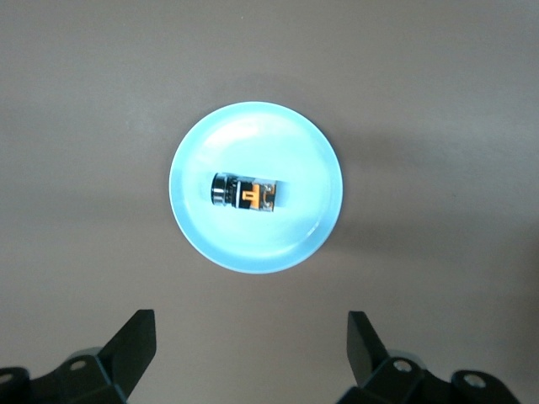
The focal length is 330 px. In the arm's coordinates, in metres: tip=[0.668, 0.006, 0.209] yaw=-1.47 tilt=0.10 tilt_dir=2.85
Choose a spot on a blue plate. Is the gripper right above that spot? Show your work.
Blue plate: pixel (253, 248)
Spot straight below the gripper: (270, 227)
Gap right in the picture ≈ -0.021 m
Gap up in the picture ≈ -0.025 m
Picture right, in the arm's axes = (cos(yaw), sin(yaw)) = (cos(-1.47), sin(-1.47)) = (0.101, -0.995)
Picture up, in the arm's axes = (-sin(yaw), cos(yaw)) = (0.995, 0.101)
Move = gap right × picture right + gap up × picture up = -0.021 × (0.101, -0.995) + (-0.025) × (0.995, 0.101) = (-0.027, 0.018) m
Goal = tip + move = (0.668, 0.006) + (-0.027, 0.018) = (0.641, 0.024) m
Distance to move = √((-0.027)² + 0.018²) = 0.032 m
Lined up (within 0.02 m)? 0.032 ≥ 0.02, so no
